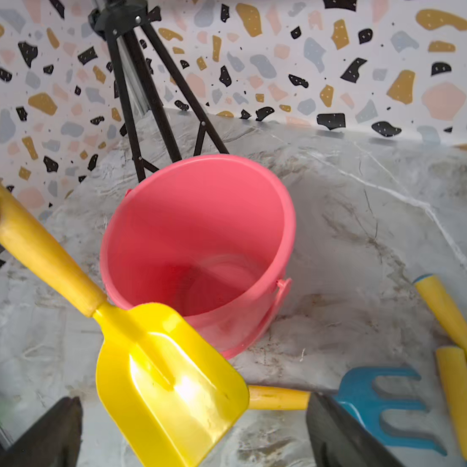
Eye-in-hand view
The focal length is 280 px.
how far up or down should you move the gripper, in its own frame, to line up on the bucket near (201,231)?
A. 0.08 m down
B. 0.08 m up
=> A
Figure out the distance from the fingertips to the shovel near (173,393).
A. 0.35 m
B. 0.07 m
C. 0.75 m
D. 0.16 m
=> B
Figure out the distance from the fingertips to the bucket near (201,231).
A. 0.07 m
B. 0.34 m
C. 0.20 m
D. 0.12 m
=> B
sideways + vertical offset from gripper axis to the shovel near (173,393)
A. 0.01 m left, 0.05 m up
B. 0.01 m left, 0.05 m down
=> B
